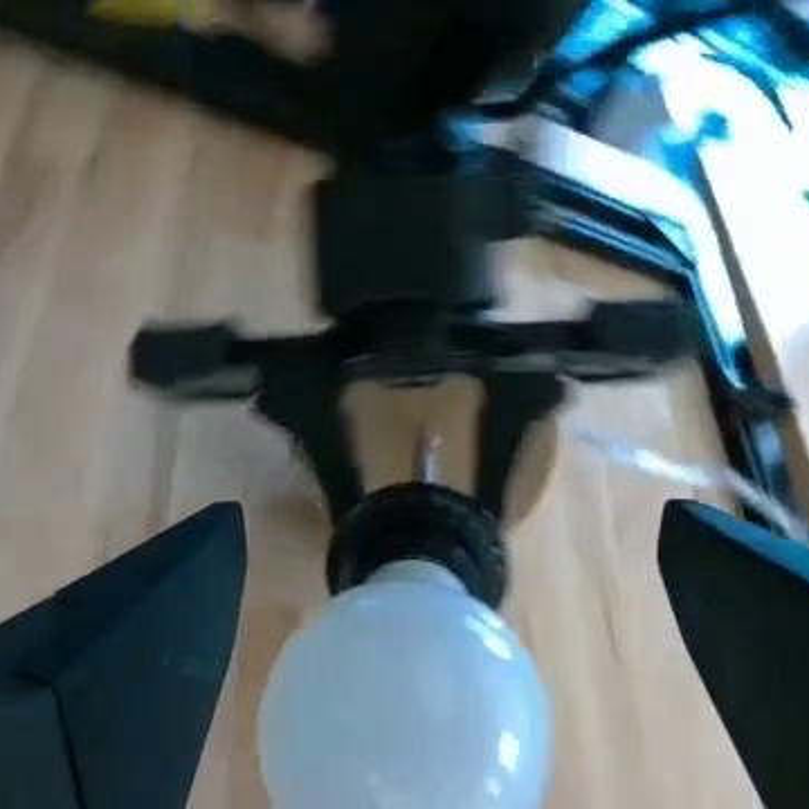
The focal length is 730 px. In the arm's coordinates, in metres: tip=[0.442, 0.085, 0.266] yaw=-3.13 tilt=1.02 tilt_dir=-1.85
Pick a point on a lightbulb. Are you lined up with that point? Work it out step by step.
Lightbulb: pixel (398, 688)
Spot straight below the gripper: (347, 615)
Error right in the picture ~ 0.008 m
Error up in the picture ~ -0.014 m
Picture right, in the arm's axes = (cos(yaw), sin(yaw)) = (cos(-3.13), sin(-3.13)) = (-1.000, -0.012)
Picture up, in the arm's axes = (-sin(yaw), cos(yaw)) = (0.012, -1.000)
Move = error right * picture right + error up * picture up = 0.008 * (-1.000, -0.012) + (-0.014) * (0.012, -1.000) = (-0.008, 0.014) m
Target = tip + move = (0.442, 0.085) + (-0.008, 0.014) = (0.434, 0.099) m
Length of the move = sqrt((-0.008)**2 + 0.014**2) = 0.016 m
Lined up (within 0.02 m)? 0.016 < 0.02, so yes
